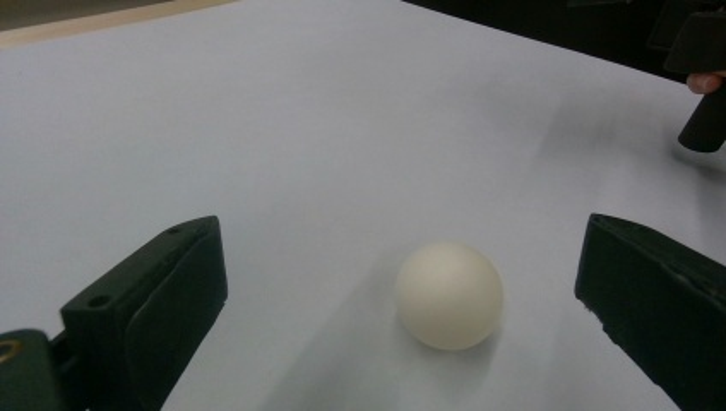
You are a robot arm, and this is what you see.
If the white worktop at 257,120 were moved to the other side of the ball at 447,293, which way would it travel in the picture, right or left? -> Right
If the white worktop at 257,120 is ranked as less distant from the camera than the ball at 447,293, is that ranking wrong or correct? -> Wrong
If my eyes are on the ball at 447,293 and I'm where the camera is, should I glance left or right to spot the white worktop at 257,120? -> Left
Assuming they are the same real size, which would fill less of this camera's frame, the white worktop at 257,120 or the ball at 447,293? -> The white worktop
